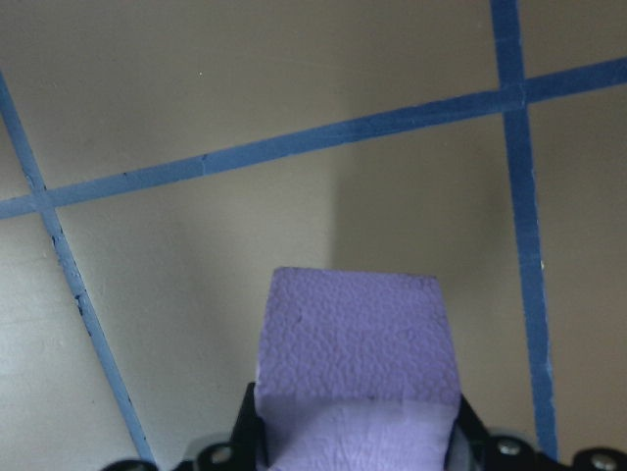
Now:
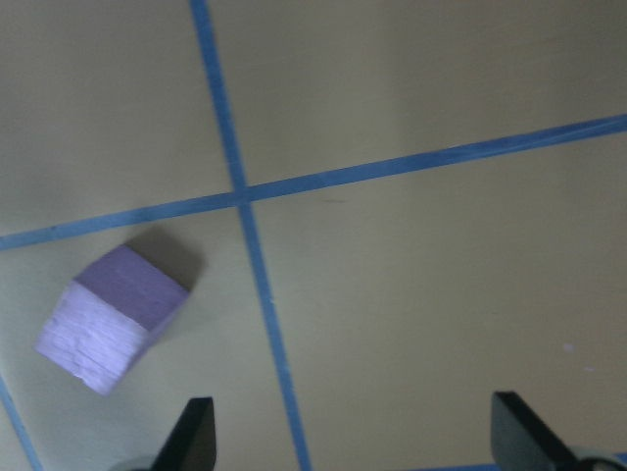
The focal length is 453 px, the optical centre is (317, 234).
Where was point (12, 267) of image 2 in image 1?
[101, 222]
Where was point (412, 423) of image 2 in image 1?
out of view
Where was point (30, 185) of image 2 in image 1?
[133, 101]
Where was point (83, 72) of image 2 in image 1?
out of view
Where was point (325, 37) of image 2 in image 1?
out of view
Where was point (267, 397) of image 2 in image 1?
hidden
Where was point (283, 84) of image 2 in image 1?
out of view
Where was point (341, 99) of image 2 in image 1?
out of view
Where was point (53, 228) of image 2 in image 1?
[162, 164]
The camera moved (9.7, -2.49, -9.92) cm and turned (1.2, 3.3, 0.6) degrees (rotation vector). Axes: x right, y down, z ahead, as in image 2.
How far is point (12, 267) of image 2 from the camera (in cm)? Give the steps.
In image 1: (101, 222)
Lens distortion: small
Without the rotation = (101, 222) rotated by (-1.2, -3.3, -0.6) degrees = (68, 234)
Disparity in x = 68 - 12 = 56 px
Pixels from centre = 68 - 317 = -249 px
Depth = (focal length * move right - pixels from centre * move ahead) / disparity = (453 * 9.7 - (-249) * (-9.92)) / 56 = (4394.1 - 2470.08) / 56 = 1924.02 / 56 = 34.4 cm
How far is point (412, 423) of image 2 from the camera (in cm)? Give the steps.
In image 1: out of view, so can't triangulate
Estimated depth: about 33.2 cm
